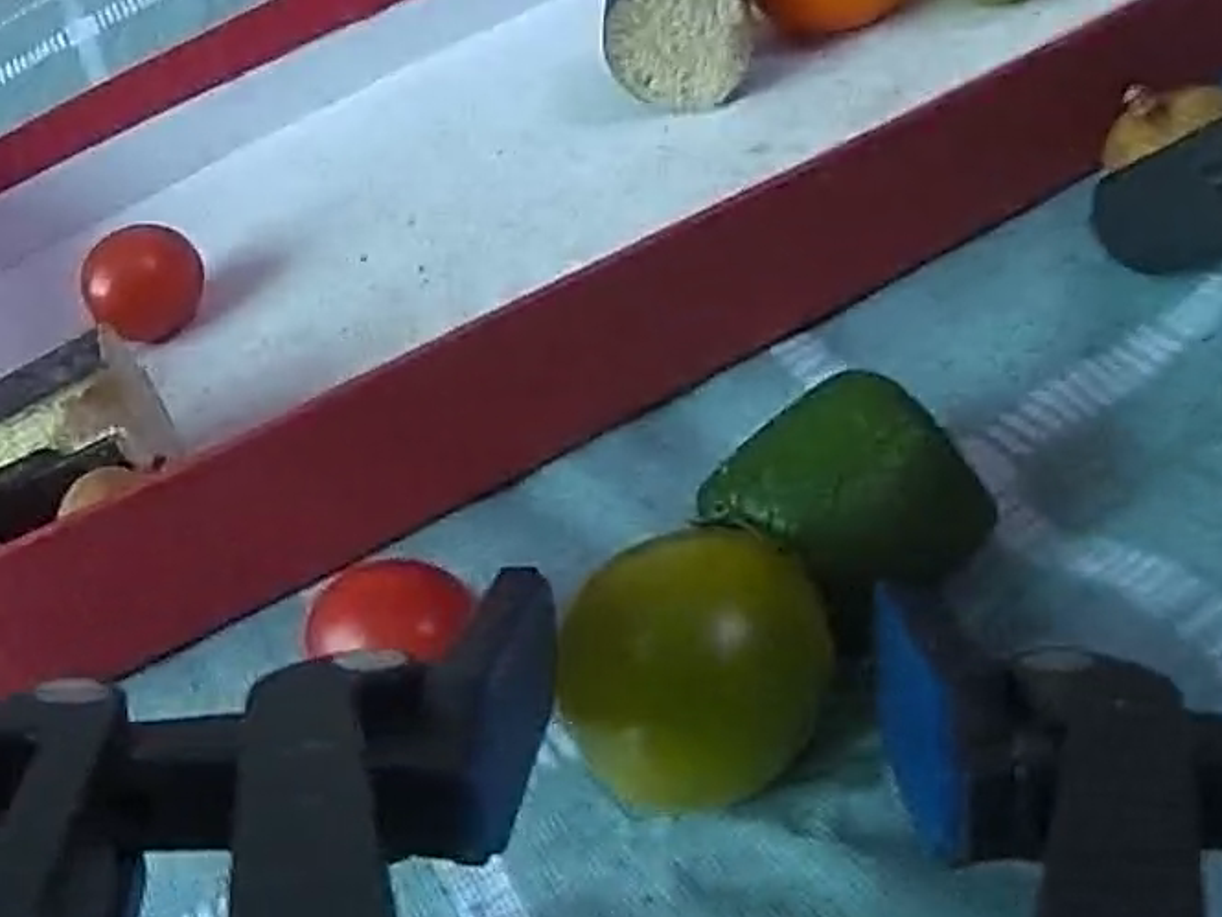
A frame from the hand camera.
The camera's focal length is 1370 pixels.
Is the width of the green tomato located at (x=691, y=660) too great for fingers that open to 4.8 cm?

No.

If the green tomato located at (x=691, y=660) were picked up and set down at the red cherry tomato located at (x=138, y=277), which way would it have moved across the image: left or right?

Left.

Ignoring left and right, is the red cherry tomato located at (x=138, y=277) up or down from the green tomato located at (x=691, y=660) in the picture?

Up.

